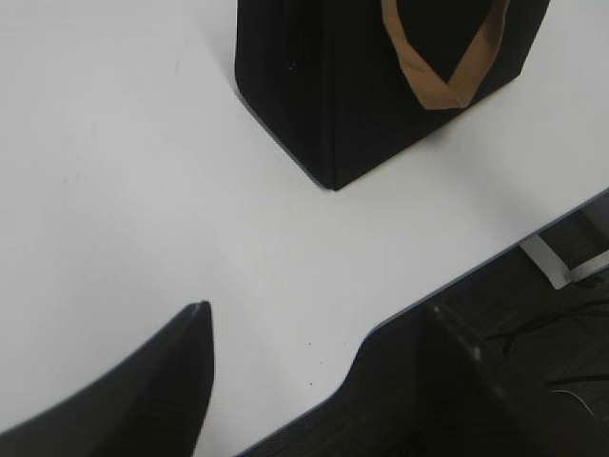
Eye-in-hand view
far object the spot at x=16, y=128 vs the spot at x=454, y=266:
The spot at x=16, y=128.
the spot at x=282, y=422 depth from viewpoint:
33 centimetres.
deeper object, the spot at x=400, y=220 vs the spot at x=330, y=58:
The spot at x=400, y=220.
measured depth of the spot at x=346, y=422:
103 centimetres.
